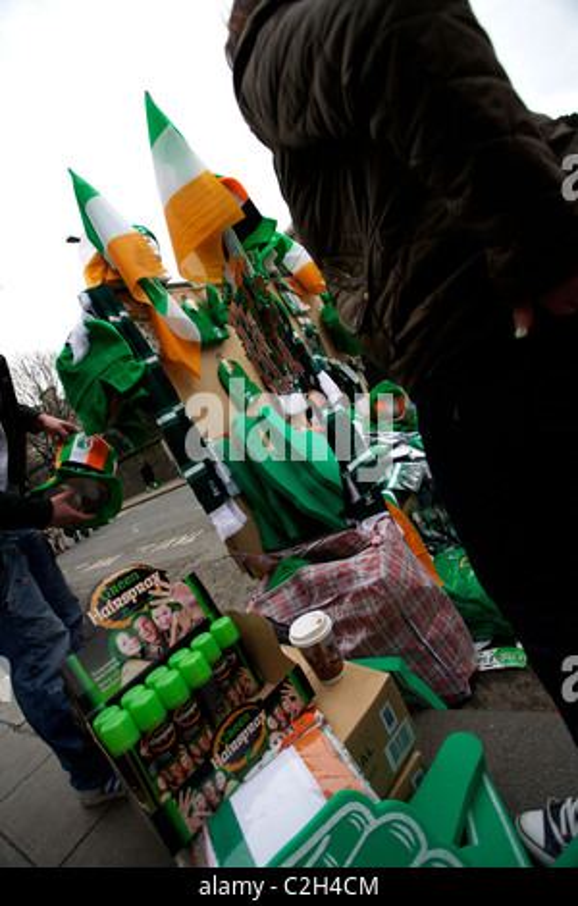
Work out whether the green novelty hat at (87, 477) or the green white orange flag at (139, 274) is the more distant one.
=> the green white orange flag
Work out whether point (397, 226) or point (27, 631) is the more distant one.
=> point (27, 631)
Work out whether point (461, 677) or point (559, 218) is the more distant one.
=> point (461, 677)
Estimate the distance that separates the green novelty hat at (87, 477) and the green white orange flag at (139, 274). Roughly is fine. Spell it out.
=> sixty-three centimetres
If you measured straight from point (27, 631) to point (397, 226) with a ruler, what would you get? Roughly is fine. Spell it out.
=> one hundred fifteen centimetres
